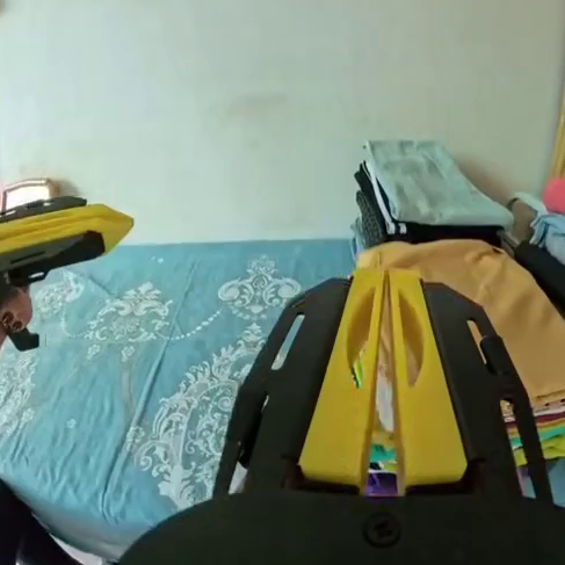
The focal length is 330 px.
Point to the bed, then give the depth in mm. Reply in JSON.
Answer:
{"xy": [169, 363], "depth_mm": 949}

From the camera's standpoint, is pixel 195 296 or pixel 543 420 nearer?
pixel 543 420

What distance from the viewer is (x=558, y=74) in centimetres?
93.8

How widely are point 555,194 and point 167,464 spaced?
1093mm

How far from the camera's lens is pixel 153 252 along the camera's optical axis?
1.567 meters

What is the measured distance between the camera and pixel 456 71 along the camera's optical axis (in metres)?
1.064

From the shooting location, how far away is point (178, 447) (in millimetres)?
702

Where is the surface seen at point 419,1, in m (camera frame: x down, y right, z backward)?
(-1.140, 0.453, -0.943)

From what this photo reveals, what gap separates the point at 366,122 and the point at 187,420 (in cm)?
125.7

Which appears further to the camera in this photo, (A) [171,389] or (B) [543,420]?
(A) [171,389]

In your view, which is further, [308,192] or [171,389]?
[308,192]

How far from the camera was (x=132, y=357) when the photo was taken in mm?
989

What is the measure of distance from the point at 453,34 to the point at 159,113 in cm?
130.2

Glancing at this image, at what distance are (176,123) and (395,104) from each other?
0.954 m

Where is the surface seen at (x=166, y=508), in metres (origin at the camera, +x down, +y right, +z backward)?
(0.443, -0.266, -0.570)

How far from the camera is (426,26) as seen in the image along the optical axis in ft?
3.254

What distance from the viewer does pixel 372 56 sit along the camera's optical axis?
1107mm

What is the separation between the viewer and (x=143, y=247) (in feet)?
5.300
